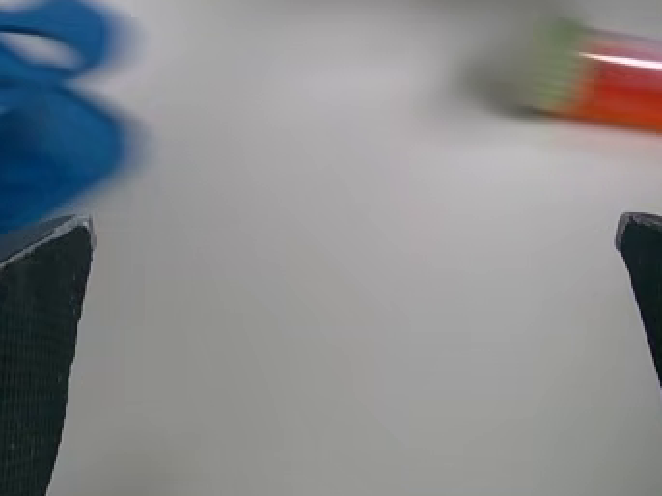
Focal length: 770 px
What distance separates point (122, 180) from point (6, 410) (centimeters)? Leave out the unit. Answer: 15.8
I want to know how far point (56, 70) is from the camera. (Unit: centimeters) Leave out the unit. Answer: 19.0
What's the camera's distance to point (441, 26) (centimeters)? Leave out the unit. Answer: 29.6
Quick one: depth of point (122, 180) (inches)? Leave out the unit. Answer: 8.8
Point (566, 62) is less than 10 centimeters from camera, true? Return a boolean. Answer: false
